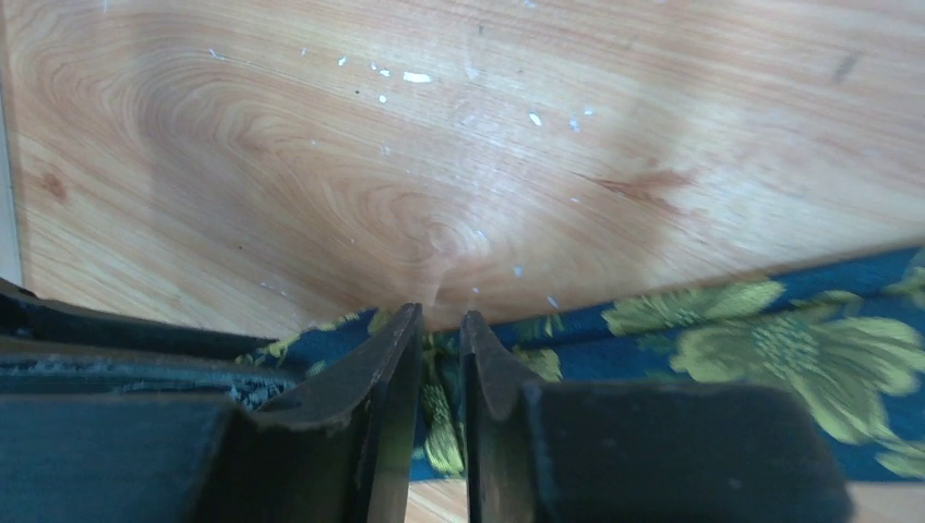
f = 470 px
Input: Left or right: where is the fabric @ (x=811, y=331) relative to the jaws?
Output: right
